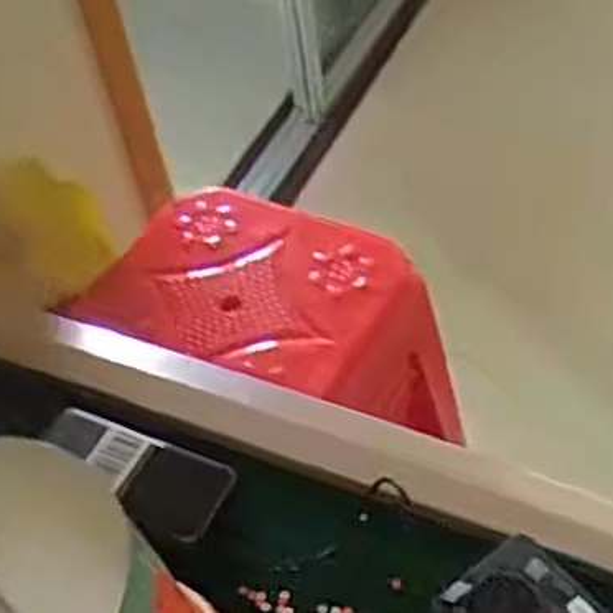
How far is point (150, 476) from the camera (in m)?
0.636
